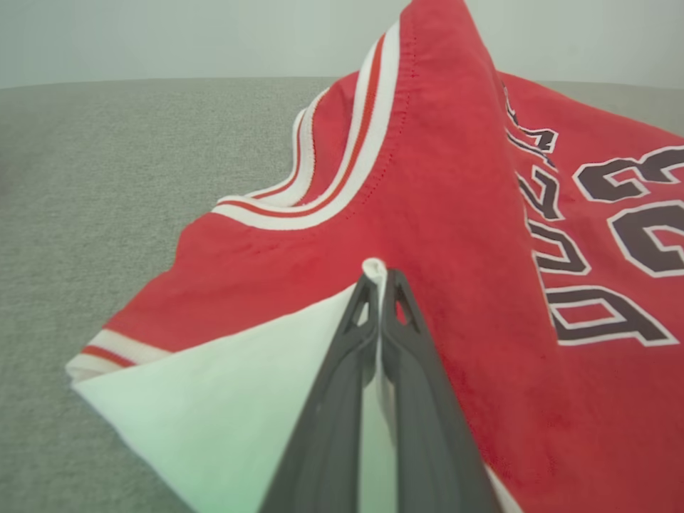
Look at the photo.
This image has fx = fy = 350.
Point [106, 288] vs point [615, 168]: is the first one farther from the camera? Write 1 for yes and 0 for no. 0
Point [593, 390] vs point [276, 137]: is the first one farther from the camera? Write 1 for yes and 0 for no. 0
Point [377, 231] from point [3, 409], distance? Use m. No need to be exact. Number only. 0.14
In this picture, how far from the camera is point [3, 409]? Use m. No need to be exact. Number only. 0.11
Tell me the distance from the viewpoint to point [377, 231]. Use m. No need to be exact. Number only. 0.14
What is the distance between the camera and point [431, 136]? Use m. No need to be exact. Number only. 0.13
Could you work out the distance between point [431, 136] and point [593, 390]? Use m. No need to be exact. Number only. 0.11
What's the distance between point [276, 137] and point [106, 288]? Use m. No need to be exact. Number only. 0.13
